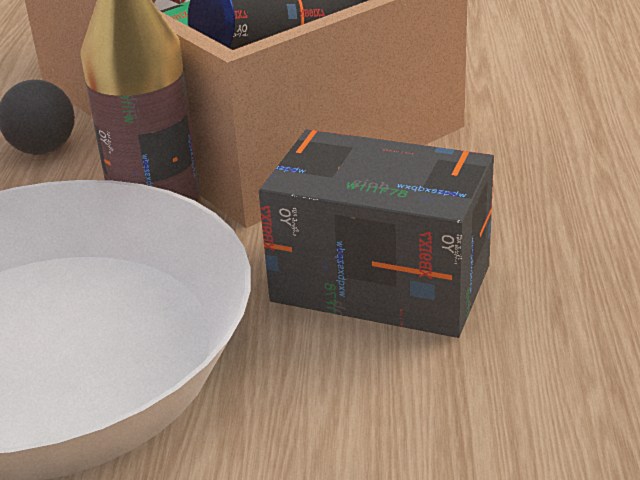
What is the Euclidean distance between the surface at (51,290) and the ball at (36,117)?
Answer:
16.8 cm
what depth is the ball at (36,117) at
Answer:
78.0 cm
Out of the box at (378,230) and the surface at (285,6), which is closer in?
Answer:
The box at (378,230)
